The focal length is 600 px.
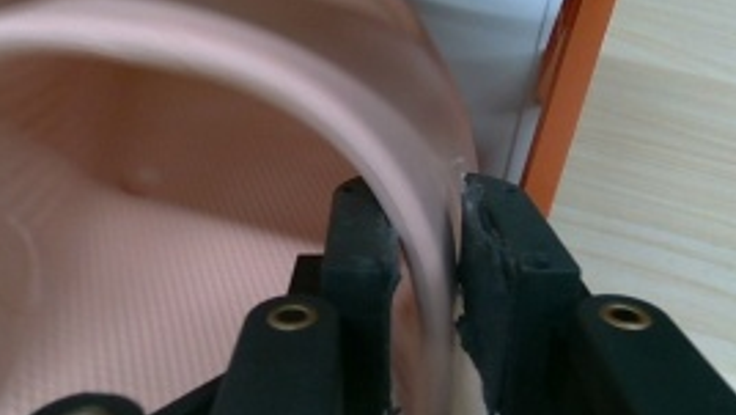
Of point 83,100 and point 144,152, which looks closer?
point 83,100

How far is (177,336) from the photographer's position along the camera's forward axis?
0.133 metres

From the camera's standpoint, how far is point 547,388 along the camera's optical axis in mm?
79

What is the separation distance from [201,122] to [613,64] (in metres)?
0.178

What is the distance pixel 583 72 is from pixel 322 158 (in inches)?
3.30

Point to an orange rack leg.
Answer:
(594, 6)

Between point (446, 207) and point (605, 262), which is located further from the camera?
point (605, 262)

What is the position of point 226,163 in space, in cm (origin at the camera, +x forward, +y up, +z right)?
(17.9, 1.3, -4.2)

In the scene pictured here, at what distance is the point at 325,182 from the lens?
0.179 metres

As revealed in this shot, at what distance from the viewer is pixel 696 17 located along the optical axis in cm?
28.8

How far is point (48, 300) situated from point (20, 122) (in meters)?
0.040

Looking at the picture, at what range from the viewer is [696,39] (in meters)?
0.275

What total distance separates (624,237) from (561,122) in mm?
75

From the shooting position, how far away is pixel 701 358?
0.063 m

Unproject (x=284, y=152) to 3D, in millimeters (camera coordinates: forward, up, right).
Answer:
(184, 17, -26)

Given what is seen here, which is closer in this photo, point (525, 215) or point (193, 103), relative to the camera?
point (525, 215)

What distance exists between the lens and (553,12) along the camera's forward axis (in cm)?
26.4

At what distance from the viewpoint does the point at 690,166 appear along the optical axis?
0.214 metres
